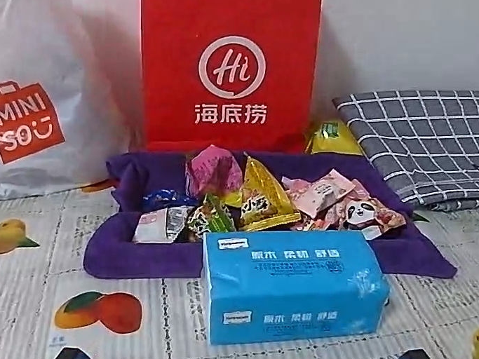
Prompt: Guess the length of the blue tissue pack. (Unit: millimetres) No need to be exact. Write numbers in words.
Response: One hundred fifty-five millimetres.

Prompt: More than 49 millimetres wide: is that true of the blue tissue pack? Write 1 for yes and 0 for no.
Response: 1

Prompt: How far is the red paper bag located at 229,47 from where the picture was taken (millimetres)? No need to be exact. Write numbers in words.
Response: Four hundred ninety-eight millimetres.

